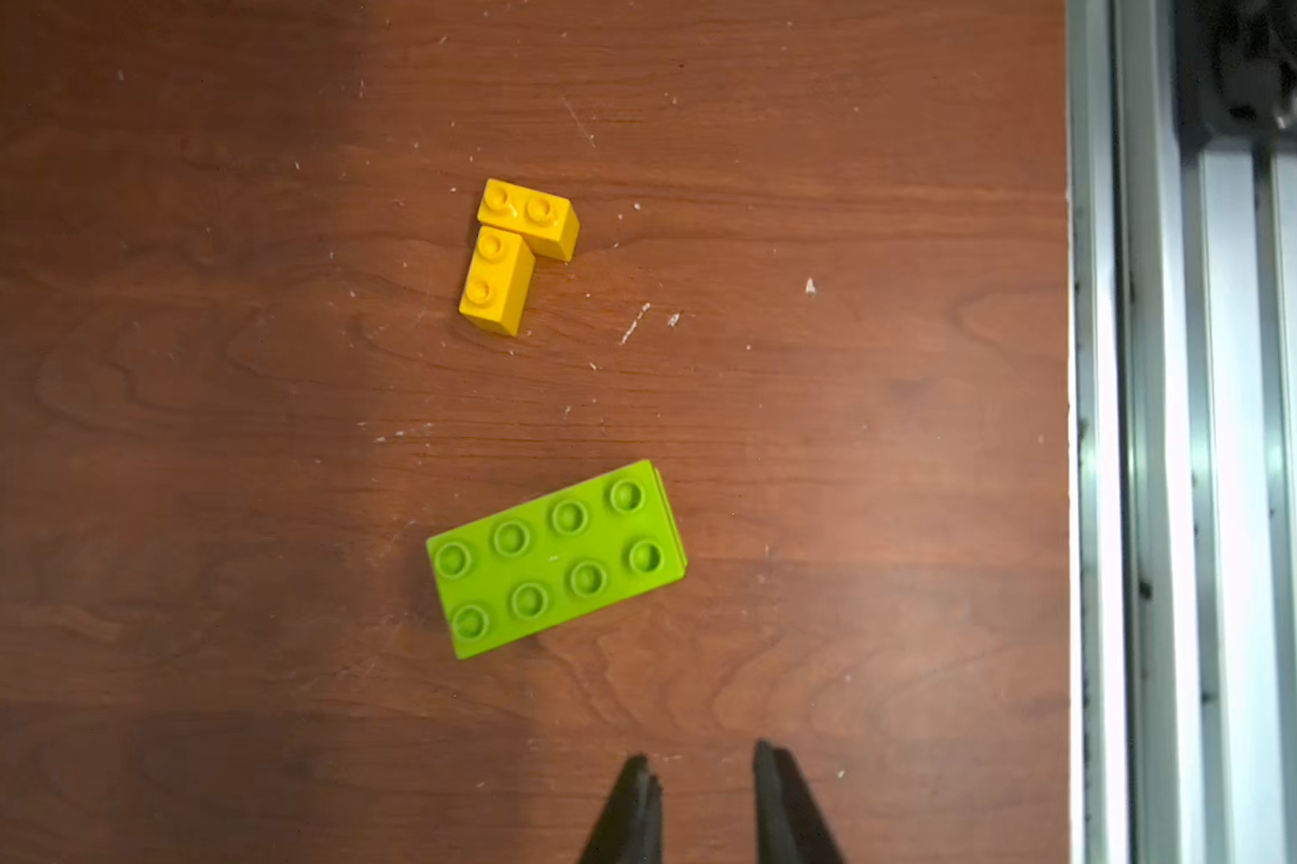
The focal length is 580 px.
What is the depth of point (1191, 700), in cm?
22.2
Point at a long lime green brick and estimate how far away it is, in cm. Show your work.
Position in the image: (578, 549)
Endpoints: (441, 600), (672, 516)
Span in the image = √((672 - 441)² + (600 - 516)²) = 246 px
True span ≈ 7.2 cm
Distance from the camera = focal length × true span / span in the image = 580 × 7.2 / 246 = 17.0 cm
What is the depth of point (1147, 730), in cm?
22.3
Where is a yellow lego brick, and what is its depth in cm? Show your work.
Position in the image: (537, 214)
Endpoints: (480, 206), (577, 234)
Span in the image = √((577 - 480)² + (234 - 206)²) = 101 px
True span ≈ 3.6 cm
Distance from the camera = focal length × true span / span in the image = 580 × 3.6 / 101 = 20.7 cm
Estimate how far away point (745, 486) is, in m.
0.227
